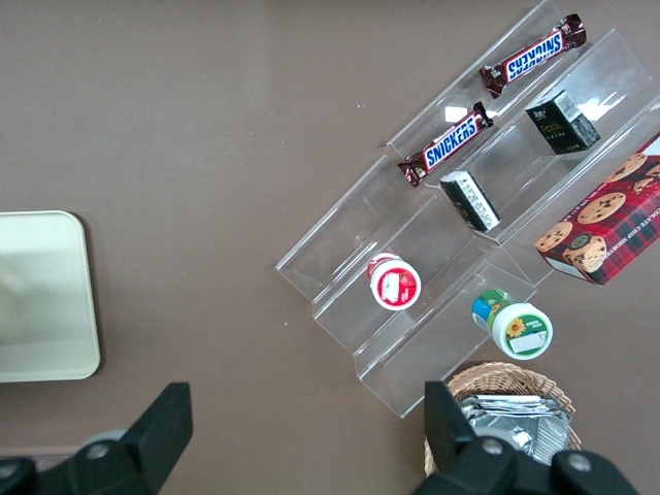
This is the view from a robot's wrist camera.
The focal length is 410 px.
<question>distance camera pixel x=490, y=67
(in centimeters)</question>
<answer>52.6</answer>
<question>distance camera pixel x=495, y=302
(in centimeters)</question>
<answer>40.4</answer>
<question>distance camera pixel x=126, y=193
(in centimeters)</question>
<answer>59.1</answer>
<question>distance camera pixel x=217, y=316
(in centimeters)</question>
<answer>61.8</answer>
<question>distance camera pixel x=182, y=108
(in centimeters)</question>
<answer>57.7</answer>
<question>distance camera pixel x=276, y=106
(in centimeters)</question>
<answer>57.9</answer>
